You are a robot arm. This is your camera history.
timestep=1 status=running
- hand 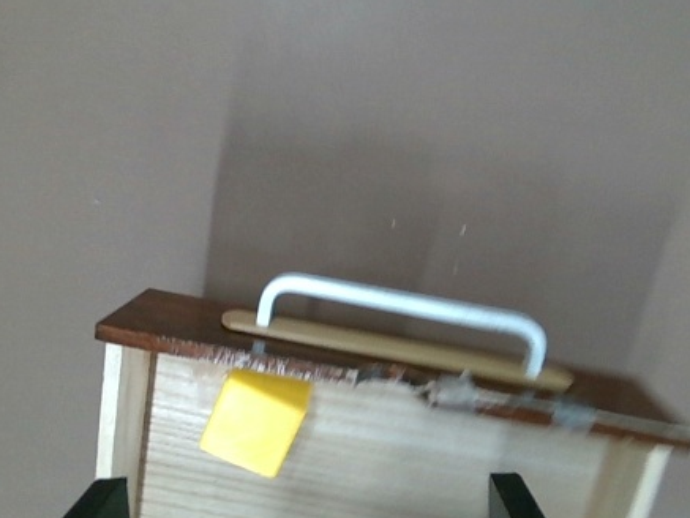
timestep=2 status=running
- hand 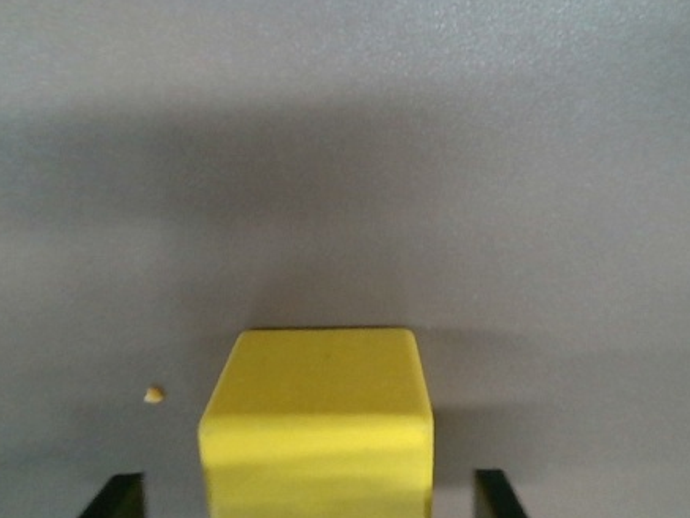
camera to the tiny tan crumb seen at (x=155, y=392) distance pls 18.4 centimetres
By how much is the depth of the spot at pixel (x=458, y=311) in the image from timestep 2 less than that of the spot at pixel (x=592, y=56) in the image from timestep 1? 26.2 centimetres
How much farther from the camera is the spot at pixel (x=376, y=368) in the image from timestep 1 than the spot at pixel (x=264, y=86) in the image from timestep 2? 17.9 centimetres
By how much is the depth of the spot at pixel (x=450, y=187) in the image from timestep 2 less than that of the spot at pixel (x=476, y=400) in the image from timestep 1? 16.2 centimetres
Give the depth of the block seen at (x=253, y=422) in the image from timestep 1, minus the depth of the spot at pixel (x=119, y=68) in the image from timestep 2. 19.5 centimetres
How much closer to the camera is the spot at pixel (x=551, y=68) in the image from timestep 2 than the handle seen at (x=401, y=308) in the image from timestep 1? 20.4 centimetres
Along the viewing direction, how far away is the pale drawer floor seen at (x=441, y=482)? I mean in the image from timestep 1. 41.4 centimetres
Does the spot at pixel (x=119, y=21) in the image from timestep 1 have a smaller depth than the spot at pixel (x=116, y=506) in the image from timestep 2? no
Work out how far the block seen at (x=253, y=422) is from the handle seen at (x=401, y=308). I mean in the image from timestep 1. 10.8 centimetres
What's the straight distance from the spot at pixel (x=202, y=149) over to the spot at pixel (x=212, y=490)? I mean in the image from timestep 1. 25.0 centimetres
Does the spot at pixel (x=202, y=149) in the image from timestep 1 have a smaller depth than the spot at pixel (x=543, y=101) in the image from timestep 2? no
